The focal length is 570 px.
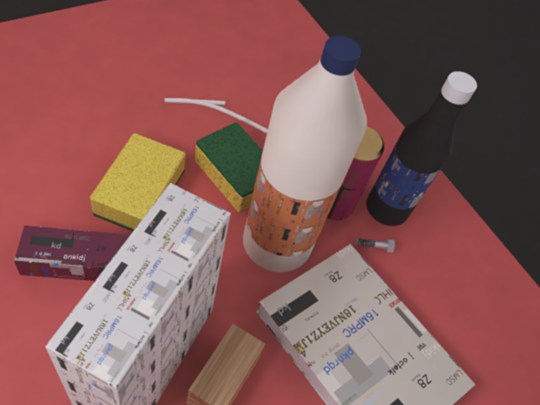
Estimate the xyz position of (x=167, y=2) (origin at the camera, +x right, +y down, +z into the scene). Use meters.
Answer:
(-0.171, -0.334, 0.948)

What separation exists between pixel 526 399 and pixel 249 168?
416mm

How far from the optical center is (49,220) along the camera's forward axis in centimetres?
68.6

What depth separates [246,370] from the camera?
570mm

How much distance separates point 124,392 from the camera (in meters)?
0.422

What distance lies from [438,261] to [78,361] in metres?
0.495

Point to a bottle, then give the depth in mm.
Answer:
(419, 153), 648 mm

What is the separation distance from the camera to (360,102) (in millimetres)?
515

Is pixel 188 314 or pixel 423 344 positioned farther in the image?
pixel 423 344

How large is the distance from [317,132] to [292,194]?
86 mm

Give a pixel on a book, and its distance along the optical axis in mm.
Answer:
[361, 342], 634 mm

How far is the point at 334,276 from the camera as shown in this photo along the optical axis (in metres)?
0.675

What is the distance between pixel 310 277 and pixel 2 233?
0.368 meters

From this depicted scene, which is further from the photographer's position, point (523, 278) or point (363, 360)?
point (523, 278)

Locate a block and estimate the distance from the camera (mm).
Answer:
(225, 372), 565 mm

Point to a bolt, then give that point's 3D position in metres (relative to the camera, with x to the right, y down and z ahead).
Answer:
(376, 244), at (0.135, 0.053, 0.729)

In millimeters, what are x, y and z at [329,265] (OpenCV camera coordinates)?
(71, 74, 682)

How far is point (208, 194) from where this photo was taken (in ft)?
2.443

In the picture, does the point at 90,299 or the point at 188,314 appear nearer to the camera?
the point at 90,299

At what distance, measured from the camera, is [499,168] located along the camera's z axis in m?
1.703

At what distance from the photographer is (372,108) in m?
0.882
